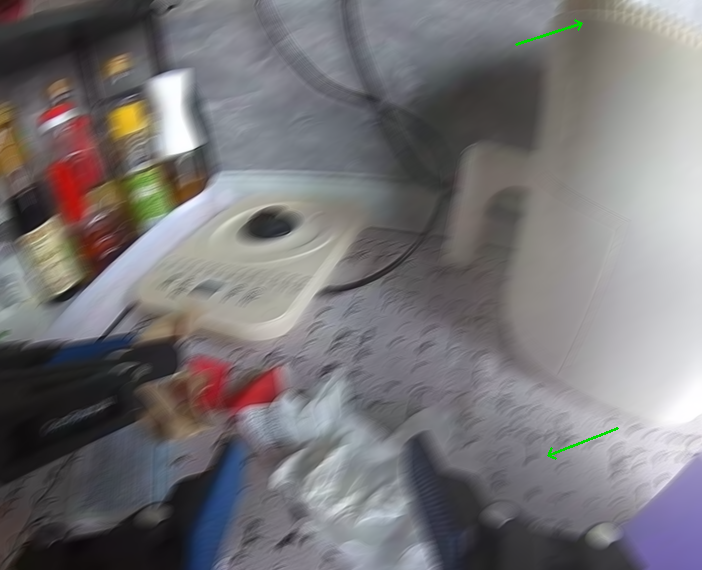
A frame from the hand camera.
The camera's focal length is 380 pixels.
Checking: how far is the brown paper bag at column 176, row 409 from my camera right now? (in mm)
178 millimeters.
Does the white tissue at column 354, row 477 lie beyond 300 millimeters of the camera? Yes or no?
No.
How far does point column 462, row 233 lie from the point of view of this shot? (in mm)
313 millimeters.
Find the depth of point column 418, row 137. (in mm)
383 millimeters.
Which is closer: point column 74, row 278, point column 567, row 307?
Point column 567, row 307.
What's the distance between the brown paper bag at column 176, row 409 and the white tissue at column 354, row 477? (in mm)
101 millimeters.
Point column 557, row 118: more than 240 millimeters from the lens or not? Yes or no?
No.
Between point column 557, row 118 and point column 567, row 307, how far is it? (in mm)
114 millimeters.
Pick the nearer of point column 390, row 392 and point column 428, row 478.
Point column 428, row 478.
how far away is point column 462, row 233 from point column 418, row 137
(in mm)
137 millimeters.
